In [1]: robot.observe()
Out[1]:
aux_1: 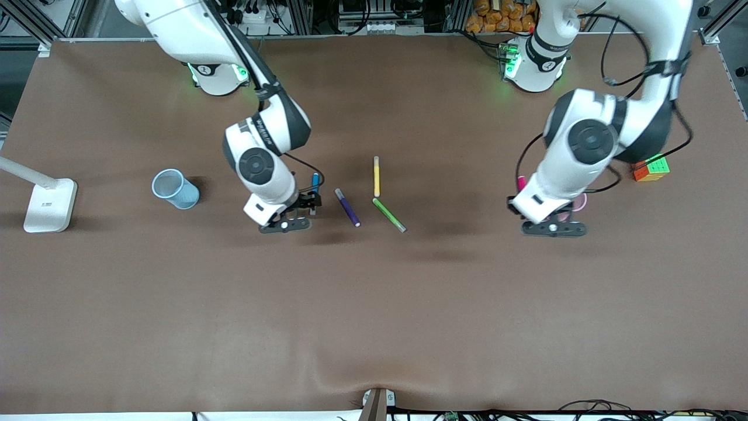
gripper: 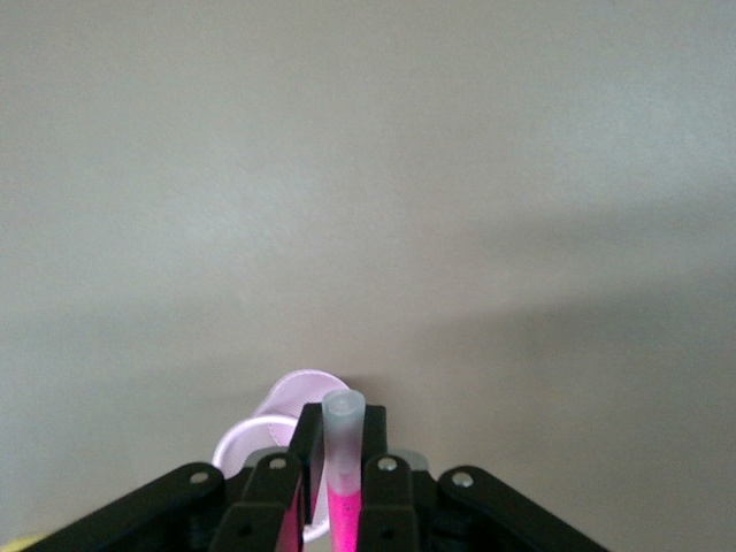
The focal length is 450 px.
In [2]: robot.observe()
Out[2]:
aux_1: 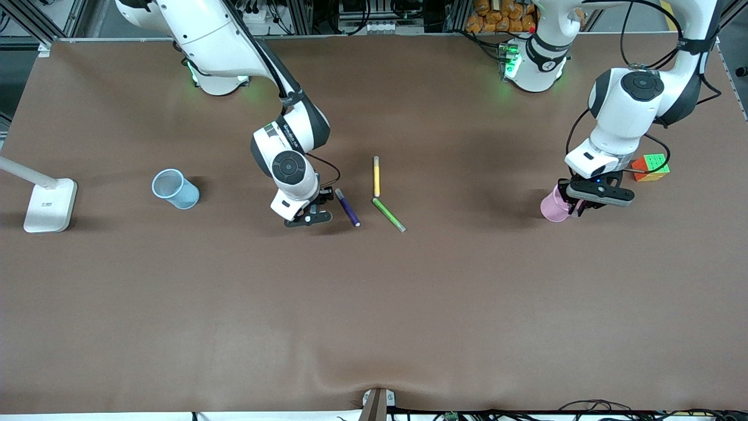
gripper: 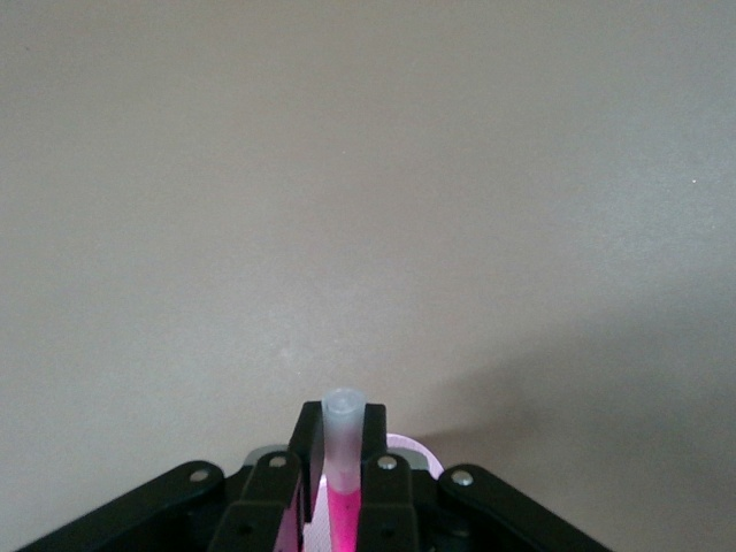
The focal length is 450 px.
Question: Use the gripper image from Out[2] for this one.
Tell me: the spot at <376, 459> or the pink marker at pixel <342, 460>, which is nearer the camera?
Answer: the spot at <376, 459>

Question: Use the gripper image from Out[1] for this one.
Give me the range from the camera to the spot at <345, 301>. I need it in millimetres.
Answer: ~367 millimetres

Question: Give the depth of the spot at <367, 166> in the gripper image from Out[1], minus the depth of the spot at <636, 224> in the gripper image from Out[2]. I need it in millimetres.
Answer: 58 millimetres

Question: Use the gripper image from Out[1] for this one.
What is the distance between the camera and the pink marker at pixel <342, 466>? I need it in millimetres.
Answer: ~155 millimetres

